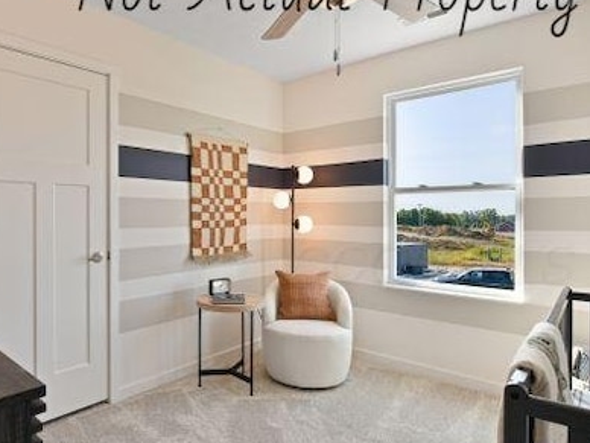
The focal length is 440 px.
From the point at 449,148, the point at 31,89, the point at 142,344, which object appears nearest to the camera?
the point at 31,89

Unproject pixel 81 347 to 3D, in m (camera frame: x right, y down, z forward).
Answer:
(-1.29, 0.76, 2.52)

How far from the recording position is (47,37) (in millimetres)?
2261

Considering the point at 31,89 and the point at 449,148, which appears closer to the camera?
the point at 31,89

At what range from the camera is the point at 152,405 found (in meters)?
2.68

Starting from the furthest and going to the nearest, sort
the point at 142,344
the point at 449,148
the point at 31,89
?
the point at 449,148 → the point at 142,344 → the point at 31,89

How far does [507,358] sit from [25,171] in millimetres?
3189

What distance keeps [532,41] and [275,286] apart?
2332mm

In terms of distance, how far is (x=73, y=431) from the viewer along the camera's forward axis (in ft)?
7.53

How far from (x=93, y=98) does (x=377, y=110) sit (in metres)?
2.16

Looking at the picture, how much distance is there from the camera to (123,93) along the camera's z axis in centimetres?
269

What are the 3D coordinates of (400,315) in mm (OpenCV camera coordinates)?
(767, 709, 3579)

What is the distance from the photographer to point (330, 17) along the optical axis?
9.28 feet

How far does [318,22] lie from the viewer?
9.41 feet

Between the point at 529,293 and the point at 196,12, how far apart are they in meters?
2.73

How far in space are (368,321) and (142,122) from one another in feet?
7.64

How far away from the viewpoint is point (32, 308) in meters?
2.27

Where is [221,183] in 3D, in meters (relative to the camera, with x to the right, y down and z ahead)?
(-0.59, -0.30, 3.42)

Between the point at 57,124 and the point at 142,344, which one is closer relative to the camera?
the point at 57,124

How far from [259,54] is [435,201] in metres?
1.72

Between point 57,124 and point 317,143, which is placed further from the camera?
point 317,143

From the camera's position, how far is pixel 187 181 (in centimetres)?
316

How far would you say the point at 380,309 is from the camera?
12.0 ft
